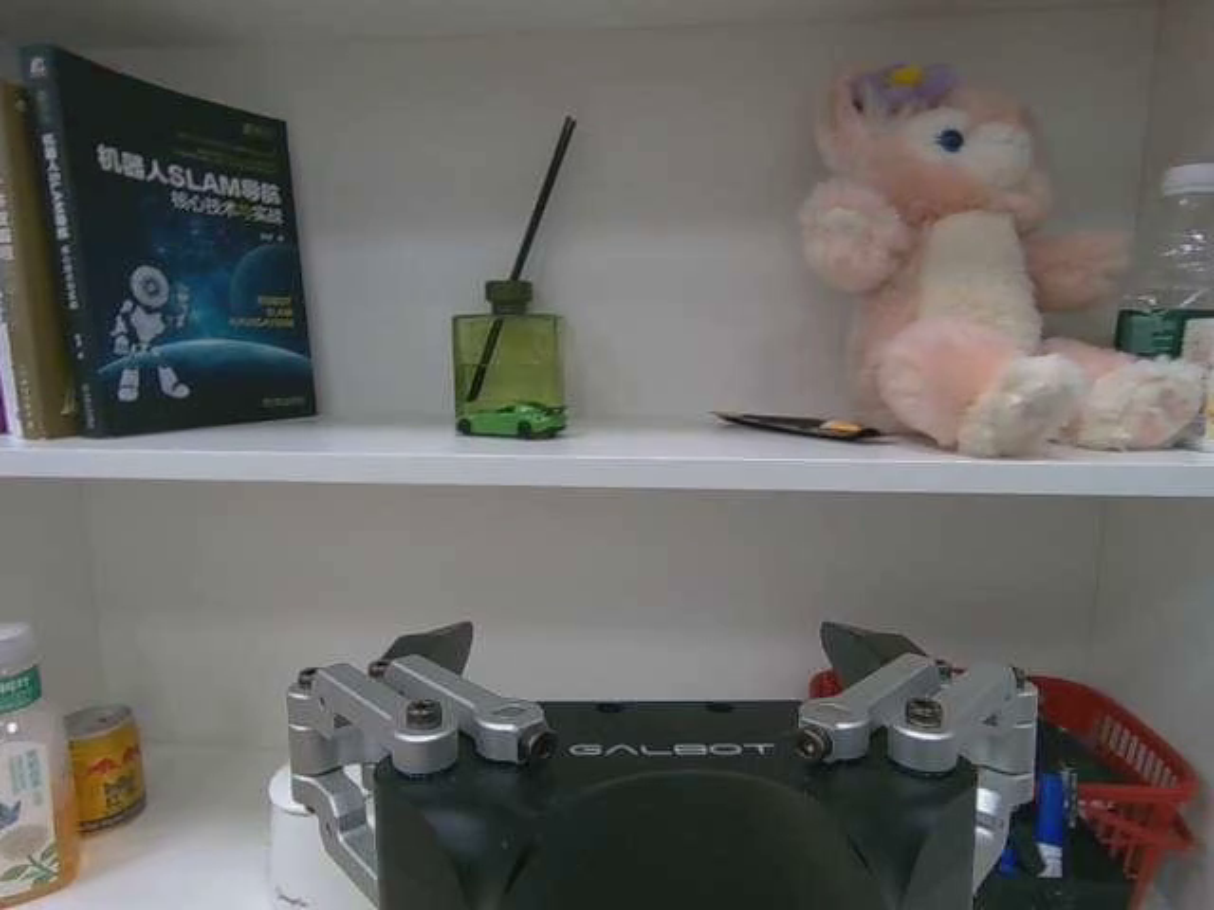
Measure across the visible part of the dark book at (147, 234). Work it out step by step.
Real span: about 19.2 cm
Edges: (50, 246), (295, 217)
Span in pixels = sqrt((295 - 50)^2 + (246 - 217)^2) = 247 px
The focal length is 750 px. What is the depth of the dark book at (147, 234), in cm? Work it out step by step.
Depth = focal length * real span / span in pixels = 750 * 19.2 / 247 = 58.3 cm
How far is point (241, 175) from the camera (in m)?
0.60
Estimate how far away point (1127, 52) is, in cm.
57.5
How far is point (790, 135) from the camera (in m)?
0.61
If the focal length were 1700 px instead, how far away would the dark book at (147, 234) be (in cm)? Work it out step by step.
Depth = focal length * real span / span in pixels = 1700 * 19.2 / 247 = 132.1 cm
